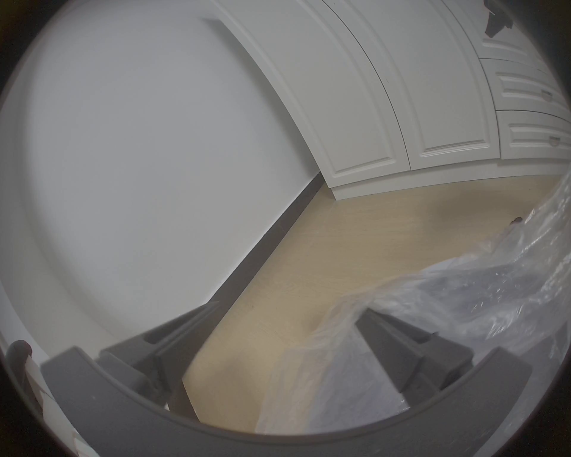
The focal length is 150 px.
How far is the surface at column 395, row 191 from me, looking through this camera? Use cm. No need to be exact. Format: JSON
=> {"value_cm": 59}
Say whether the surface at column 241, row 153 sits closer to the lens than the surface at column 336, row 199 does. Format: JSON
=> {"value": true}
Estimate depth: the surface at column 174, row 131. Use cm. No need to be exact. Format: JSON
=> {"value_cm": 45}
